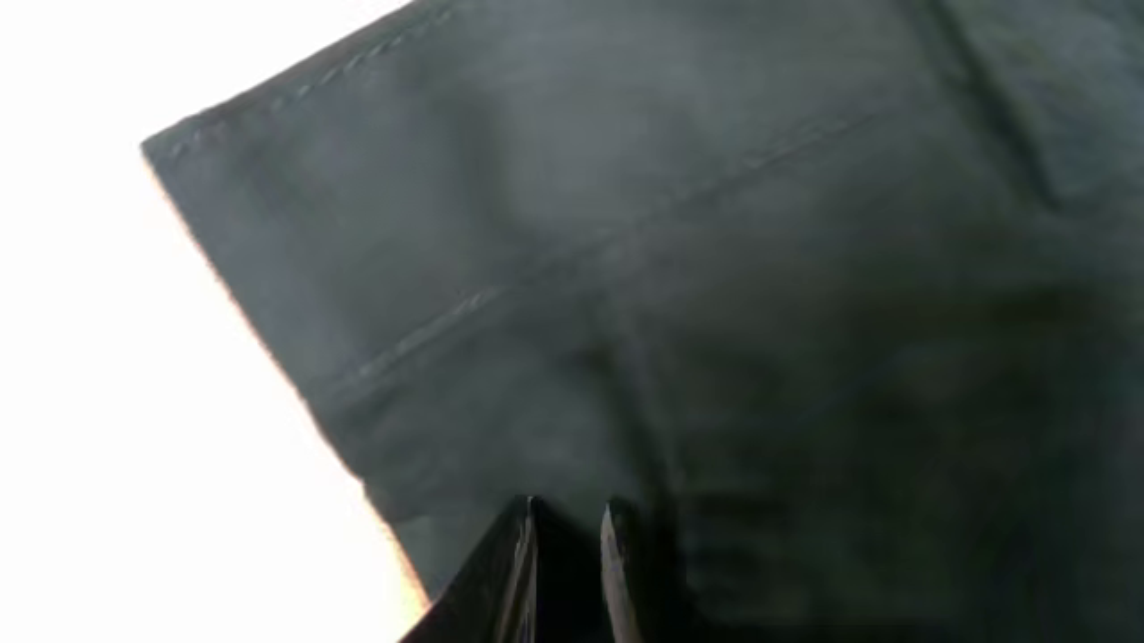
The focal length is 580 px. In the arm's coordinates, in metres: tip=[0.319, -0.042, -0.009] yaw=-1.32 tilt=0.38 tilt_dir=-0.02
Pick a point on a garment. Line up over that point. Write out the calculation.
Garment: pixel (685, 256)
Going straight down, the gripper lands at: (563, 512)
Offset right in the image ≈ 0.020 m
Offset up in the image ≈ 0.045 m
Image right, in the arm's axes = (cos(yaw), sin(yaw)) = (cos(-1.32), sin(-1.32)) = (0.248, -0.969)
Image up, in the arm's axes = (-sin(yaw), cos(yaw)) = (0.969, 0.248)
Move = offset right × image right + offset up × image up = 0.020 × (0.248, -0.969) + 0.045 × (0.969, 0.248) = (0.049, -0.008) m
Goal = tip + move = (0.319, -0.042) + (0.049, -0.008) = (0.368, -0.050) m
Length of the move = √(0.049² + (-0.008)²) = 0.050 m
Lined up before moving (within 0.02 m)? 0.050 ≥ 0.02, so no
